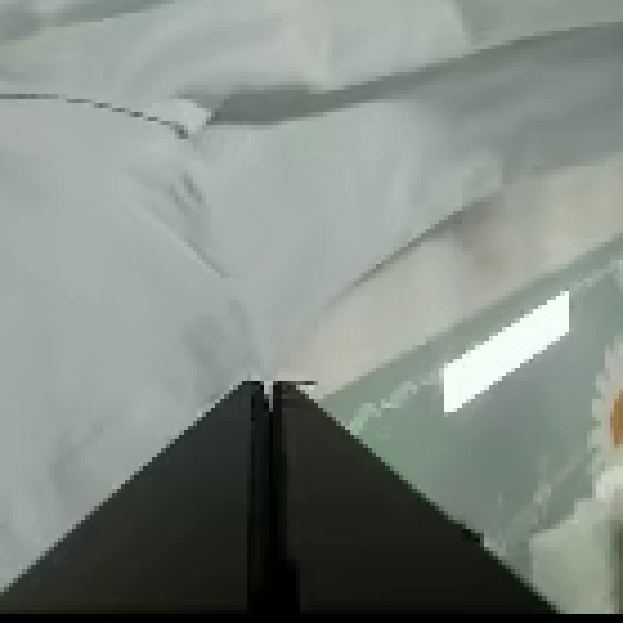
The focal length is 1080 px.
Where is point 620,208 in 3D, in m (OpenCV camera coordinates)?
(0.199, -0.067, 0.696)

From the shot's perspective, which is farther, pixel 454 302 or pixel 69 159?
pixel 454 302

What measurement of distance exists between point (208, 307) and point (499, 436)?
25.0cm

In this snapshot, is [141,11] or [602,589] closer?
[141,11]

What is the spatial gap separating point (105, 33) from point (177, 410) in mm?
126

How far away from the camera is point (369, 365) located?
1.516 feet

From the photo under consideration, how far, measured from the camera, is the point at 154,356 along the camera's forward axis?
35.3cm

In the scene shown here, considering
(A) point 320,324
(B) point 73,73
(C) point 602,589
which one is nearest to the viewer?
(B) point 73,73

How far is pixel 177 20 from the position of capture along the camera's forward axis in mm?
344

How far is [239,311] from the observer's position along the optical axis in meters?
0.387

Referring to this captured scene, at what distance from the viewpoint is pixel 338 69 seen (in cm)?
41.6

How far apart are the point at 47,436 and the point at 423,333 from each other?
0.223 meters

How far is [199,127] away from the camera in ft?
1.183

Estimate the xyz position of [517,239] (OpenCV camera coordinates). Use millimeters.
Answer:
(109, -38, 574)

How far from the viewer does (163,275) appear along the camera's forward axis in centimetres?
35.3

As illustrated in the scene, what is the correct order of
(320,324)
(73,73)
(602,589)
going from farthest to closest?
(602,589) → (320,324) → (73,73)

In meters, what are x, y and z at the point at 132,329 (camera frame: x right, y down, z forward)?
(-0.057, 0.006, 0.344)

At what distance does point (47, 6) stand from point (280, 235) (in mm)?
131

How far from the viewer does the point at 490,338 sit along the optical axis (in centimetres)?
55.6

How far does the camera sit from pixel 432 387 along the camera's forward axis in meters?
0.509

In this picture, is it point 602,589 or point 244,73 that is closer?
point 244,73

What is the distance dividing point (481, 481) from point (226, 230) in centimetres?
24.7

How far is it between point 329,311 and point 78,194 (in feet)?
0.466
